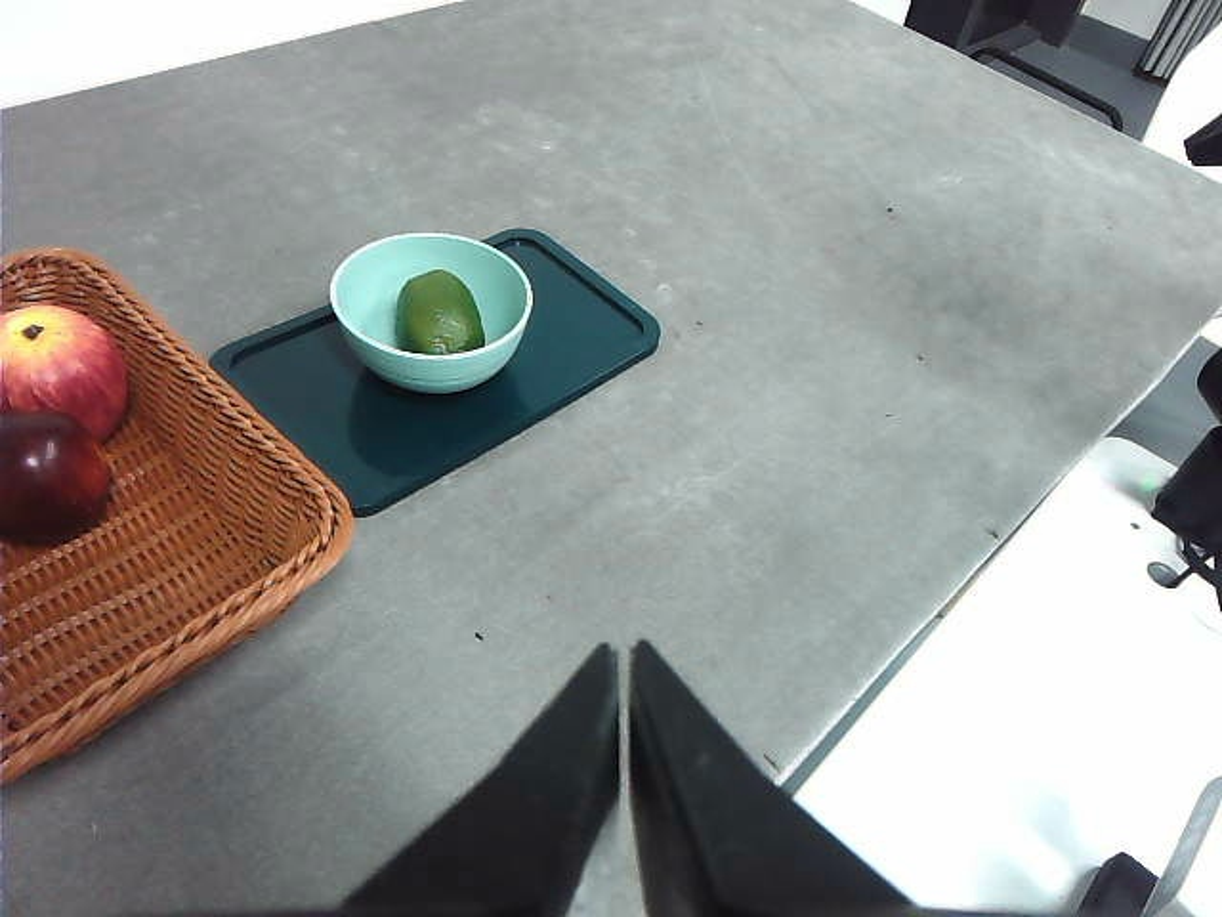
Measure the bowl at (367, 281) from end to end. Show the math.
True span ≈ 11.7 cm
Edges: (337, 313), (529, 313)
Span in the image = 529 − 337 = 192 px
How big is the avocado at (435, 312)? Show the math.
True span ≈ 5.0 cm
Edges: (398, 312), (478, 312)
Span in the image = 478 − 398 = 80 px
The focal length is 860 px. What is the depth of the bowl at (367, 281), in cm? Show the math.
Distance from the camera = focal length × true span / span in the image = 860 × 11.7 / 192 = 52.4 cm
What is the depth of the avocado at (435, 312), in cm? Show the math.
Distance from the camera = focal length × true span / span in the image = 860 × 5.0 / 80 = 53.8 cm
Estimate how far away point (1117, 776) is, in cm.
44.2
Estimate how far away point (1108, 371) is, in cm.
66.6
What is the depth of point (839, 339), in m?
0.651
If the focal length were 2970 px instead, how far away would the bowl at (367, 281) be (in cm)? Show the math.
Distance from the camera = focal length × true span / span in the image = 2970 × 11.7 / 192 = 181.0 cm
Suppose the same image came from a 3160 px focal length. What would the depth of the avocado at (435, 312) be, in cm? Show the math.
Distance from the camera = focal length × true span / span in the image = 3160 × 5.0 / 80 = 197.5 cm
